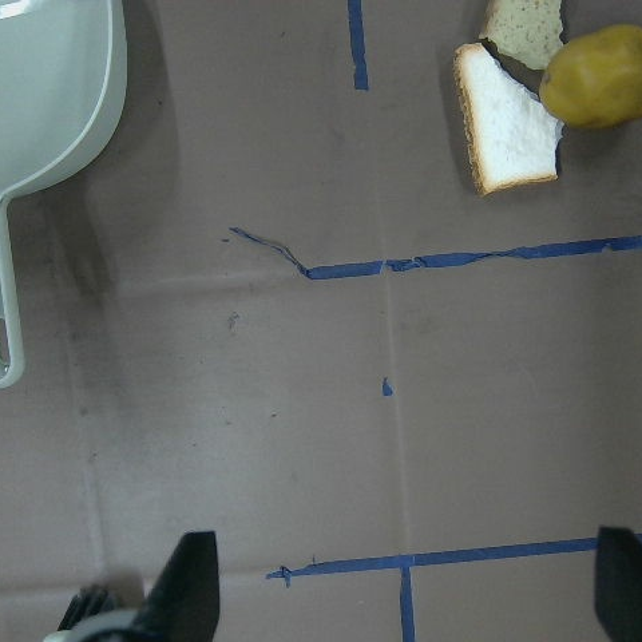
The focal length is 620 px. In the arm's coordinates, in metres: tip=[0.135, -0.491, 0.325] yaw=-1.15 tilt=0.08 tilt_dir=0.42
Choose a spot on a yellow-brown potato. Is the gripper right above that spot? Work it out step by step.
Yellow-brown potato: pixel (606, 75)
Spot straight below the gripper: (375, 382)
Offset right in the image ≈ 0.157 m
Offset up in the image ≈ 0.210 m
Image right, in the arm's axes = (cos(yaw), sin(yaw)) = (cos(-1.15), sin(-1.15)) = (0.408, -0.913)
Image up, in the arm's axes = (-sin(yaw), cos(yaw)) = (0.913, 0.408)
Move = offset right · image right + offset up · image up = 0.157 · (0.408, -0.913) + 0.210 · (0.913, 0.408) = (0.256, -0.058) m
New position = tip + move = (0.135, -0.491) + (0.256, -0.058) = (0.391, -0.549) m
Distance to move = √(0.256² + (-0.058)²) = 0.262 m
Lined up (within 0.02 m)? 0.262 ≥ 0.02, so no
